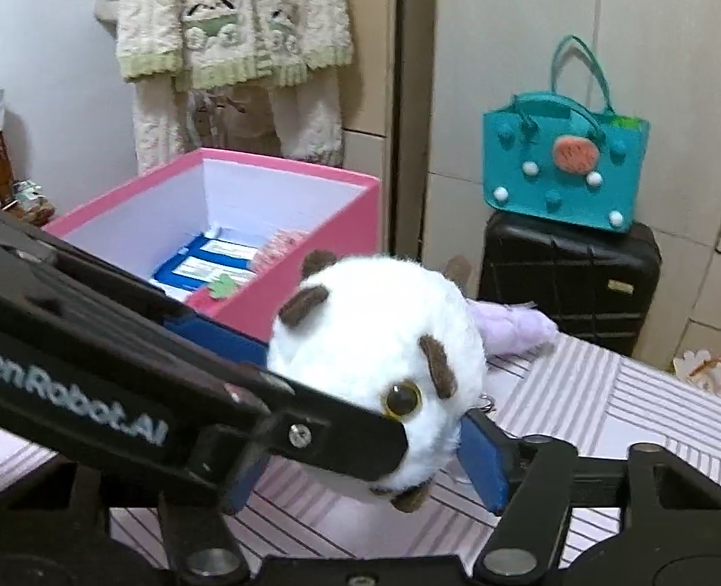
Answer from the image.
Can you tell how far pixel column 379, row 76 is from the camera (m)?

1.242 metres.

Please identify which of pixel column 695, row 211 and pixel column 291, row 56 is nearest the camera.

Pixel column 695, row 211.

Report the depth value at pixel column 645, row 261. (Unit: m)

0.819 metres.

